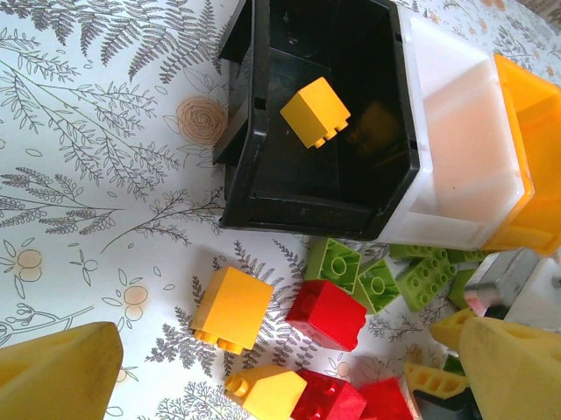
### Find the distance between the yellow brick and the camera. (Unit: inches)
7.6 in.

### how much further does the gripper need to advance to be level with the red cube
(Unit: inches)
I'd say 3.9 in.

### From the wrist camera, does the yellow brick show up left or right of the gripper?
Should be left.

